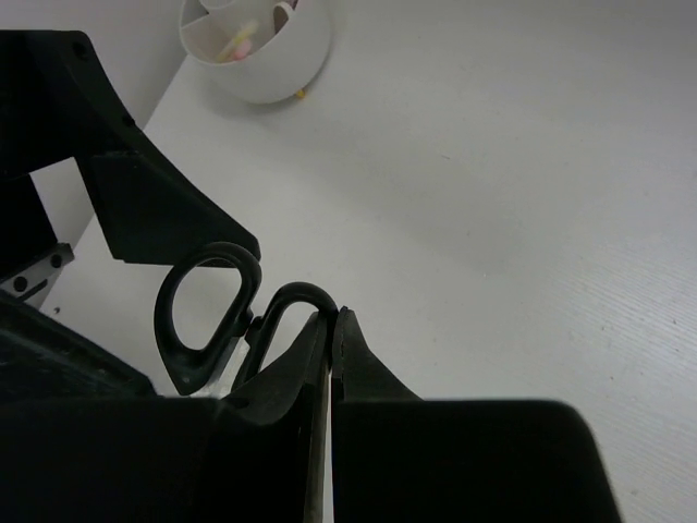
Measure point x=474, y=112 to point x=561, y=105, straight line.
1) 47 mm 2) 77 mm 3) 28 mm
2) 77 mm
Less than 850 mm between the lens and point x=435, y=283?
1) No 2) Yes
2) Yes
i need the depth for point x=274, y=223
1) 794 mm 2) 271 mm 3) 464 mm
3) 464 mm
Could you tell me how far apart point x=279, y=39 and point x=435, y=283 really are?
1) 110 mm 2) 173 mm 3) 271 mm 4) 426 mm
3) 271 mm
How far away from the viewer does point x=561, y=105 sit?
1) 391 mm 2) 629 mm
1) 391 mm
